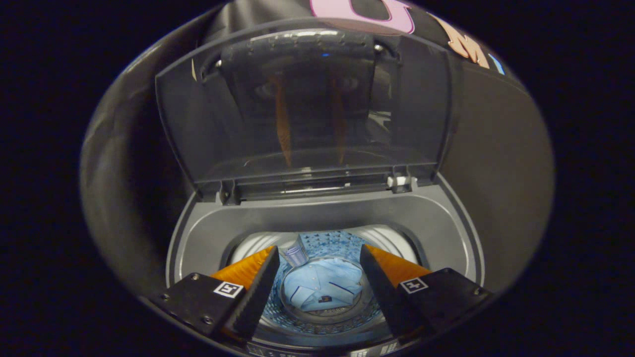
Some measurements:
Which one is farther, camera-wise: pixel (205, 142) or pixel (252, 281)?
[1] pixel (252, 281)
[2] pixel (205, 142)
[2]

Which one is closer up, pixel (251, 262) or pixel (257, 279)?
[1] pixel (257, 279)
[2] pixel (251, 262)
[1]

Q: distance between pixel (239, 291) and pixel (257, 279)?
[1] 12 millimetres
[2] 25 millimetres
[2]

